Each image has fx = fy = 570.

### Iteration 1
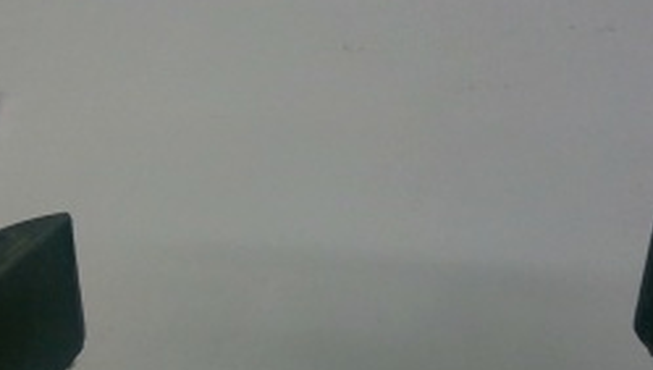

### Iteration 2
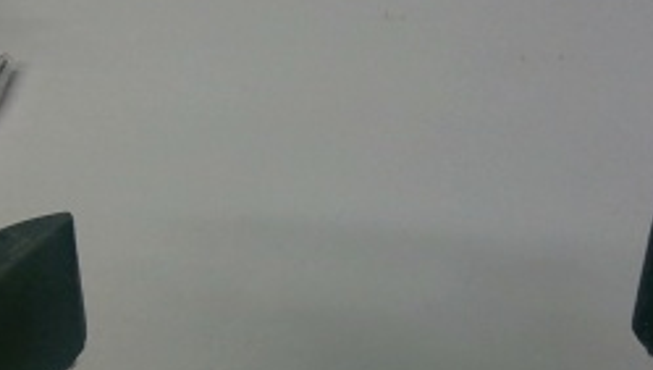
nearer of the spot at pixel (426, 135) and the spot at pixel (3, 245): the spot at pixel (3, 245)
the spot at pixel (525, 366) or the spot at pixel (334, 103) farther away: the spot at pixel (334, 103)
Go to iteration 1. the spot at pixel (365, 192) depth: 18.4 centimetres
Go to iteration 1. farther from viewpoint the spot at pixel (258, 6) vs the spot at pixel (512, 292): the spot at pixel (258, 6)
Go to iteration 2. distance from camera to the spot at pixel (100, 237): 17.1 centimetres
